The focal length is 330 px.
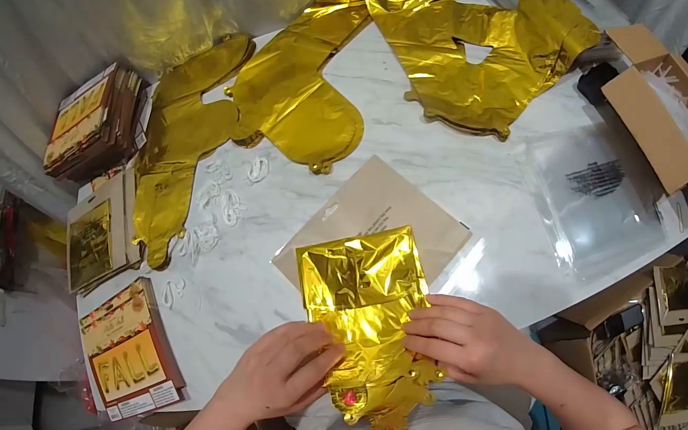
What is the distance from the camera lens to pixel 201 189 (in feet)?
1.49

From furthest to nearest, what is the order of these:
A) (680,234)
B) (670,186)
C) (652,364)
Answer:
(652,364)
(680,234)
(670,186)

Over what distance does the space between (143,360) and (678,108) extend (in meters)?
0.95

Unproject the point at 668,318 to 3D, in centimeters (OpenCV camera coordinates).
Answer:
(79.2, 27.0, 47.5)

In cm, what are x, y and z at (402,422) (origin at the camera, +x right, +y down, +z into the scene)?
(5.1, 21.3, 28.3)

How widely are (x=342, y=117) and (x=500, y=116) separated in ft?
0.75

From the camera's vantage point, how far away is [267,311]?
39.1 centimetres

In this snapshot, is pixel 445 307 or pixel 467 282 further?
pixel 467 282

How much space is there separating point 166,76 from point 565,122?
743 millimetres

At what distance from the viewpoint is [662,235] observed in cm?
31.9

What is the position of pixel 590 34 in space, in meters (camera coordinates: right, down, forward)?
(0.382, -0.302, 0.355)

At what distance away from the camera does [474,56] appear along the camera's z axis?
17.99 inches

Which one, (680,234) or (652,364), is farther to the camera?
(652,364)

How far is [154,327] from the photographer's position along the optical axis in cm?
39.0

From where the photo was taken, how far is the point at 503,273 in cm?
35.6

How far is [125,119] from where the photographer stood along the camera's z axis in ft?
1.56

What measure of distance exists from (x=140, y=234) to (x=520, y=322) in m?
0.55

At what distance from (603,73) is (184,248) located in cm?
74.7

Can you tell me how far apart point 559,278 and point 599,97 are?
330 millimetres

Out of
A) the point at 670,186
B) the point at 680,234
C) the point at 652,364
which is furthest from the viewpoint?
the point at 652,364

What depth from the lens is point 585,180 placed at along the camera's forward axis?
369mm

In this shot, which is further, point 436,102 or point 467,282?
point 436,102

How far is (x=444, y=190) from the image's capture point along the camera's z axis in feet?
1.32
